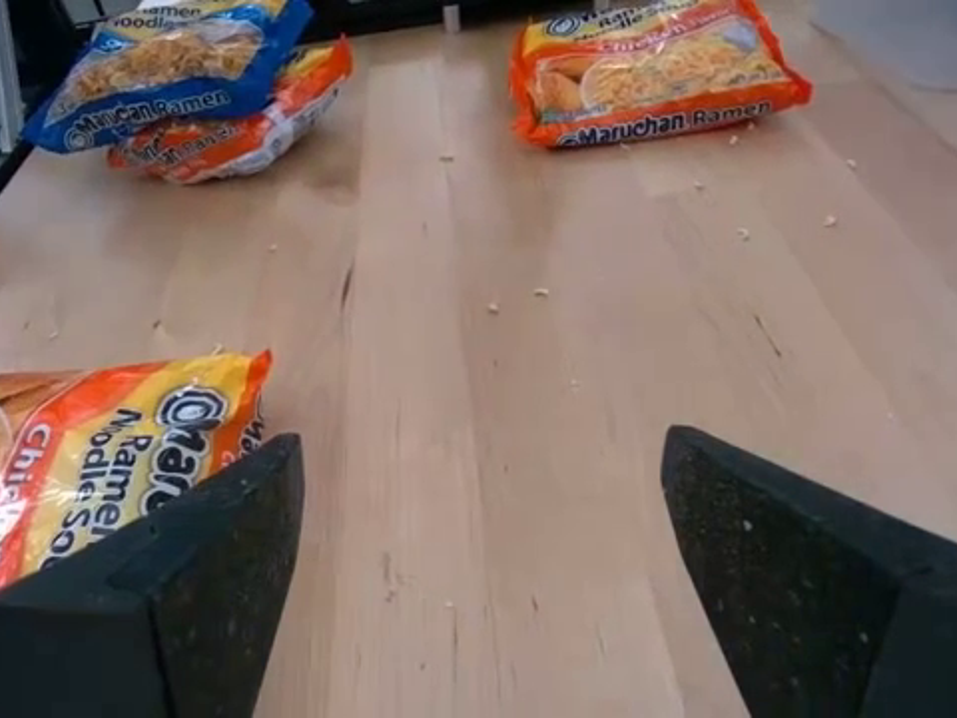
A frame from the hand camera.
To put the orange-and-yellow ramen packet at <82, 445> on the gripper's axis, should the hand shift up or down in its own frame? Down
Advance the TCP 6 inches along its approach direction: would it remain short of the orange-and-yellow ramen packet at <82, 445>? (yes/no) No
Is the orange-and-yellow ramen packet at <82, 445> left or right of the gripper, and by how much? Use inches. Left by 4.4 inches
